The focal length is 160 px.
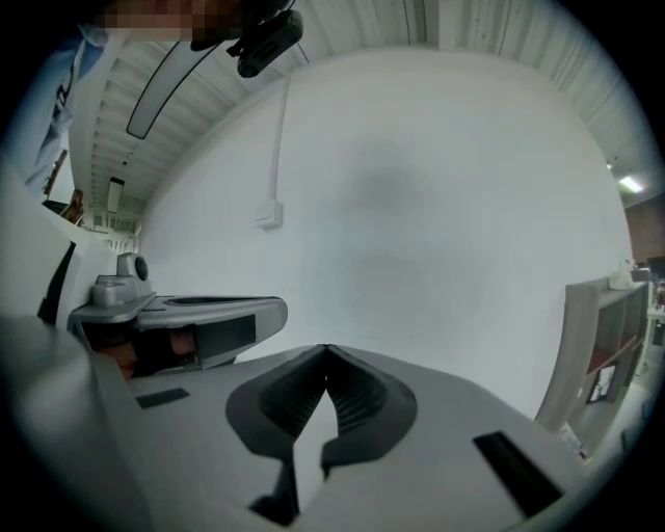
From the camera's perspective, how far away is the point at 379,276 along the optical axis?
0.393m

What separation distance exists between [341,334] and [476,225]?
1.526 ft

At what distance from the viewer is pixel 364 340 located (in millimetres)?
391

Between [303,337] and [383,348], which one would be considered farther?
[303,337]

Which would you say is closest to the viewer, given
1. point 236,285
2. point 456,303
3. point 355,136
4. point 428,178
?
point 456,303

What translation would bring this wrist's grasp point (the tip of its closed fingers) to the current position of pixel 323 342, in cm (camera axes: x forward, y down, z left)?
(32.0, 16.6, 1.9)

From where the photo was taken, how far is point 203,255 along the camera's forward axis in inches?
26.09

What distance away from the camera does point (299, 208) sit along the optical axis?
48.8 centimetres

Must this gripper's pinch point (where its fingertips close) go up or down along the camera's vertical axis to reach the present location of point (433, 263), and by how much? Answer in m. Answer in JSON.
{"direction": "up", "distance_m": 0.060}

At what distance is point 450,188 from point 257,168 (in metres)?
0.725

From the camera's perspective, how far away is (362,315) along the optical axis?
399 mm

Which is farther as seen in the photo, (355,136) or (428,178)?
(355,136)

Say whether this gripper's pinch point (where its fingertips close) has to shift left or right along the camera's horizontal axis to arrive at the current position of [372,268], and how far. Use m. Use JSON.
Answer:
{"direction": "right", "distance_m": 0.111}

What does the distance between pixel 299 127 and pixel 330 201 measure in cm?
42.5

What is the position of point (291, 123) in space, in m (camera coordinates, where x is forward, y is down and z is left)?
(0.553, -0.648, 0.186)

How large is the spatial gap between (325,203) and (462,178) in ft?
1.351

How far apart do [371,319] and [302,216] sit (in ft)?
1.201

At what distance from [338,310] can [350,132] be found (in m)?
0.597

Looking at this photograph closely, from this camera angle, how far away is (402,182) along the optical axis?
390 millimetres

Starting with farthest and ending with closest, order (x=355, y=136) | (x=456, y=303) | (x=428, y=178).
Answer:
1. (x=355, y=136)
2. (x=428, y=178)
3. (x=456, y=303)

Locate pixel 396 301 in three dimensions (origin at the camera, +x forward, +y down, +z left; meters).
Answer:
(0.374, 0.089, -0.160)

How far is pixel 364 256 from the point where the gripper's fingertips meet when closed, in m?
0.327

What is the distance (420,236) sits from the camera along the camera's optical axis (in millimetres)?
367

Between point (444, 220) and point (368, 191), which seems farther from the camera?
point (368, 191)

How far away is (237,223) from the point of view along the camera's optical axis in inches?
23.08

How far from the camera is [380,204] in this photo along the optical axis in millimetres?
406

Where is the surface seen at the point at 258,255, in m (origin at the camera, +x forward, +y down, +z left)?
(0.529, -0.040, 0.265)
